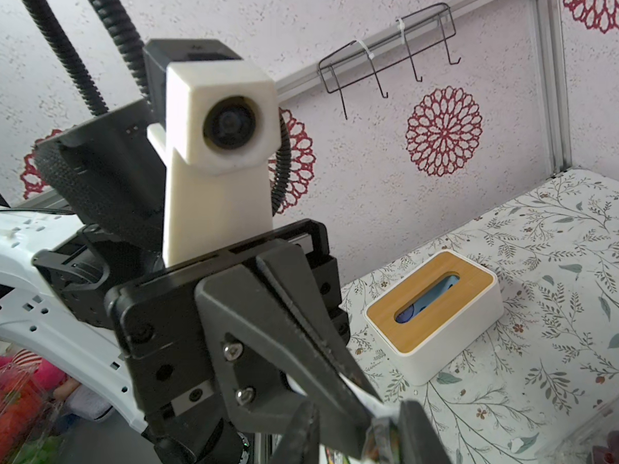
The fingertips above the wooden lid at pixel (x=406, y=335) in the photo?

No

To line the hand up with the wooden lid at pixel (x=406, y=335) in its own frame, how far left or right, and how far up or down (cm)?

Right: 6.1 centimeters, then down: 24.8 centimeters

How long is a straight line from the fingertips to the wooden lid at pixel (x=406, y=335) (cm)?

About 39.2 centimeters

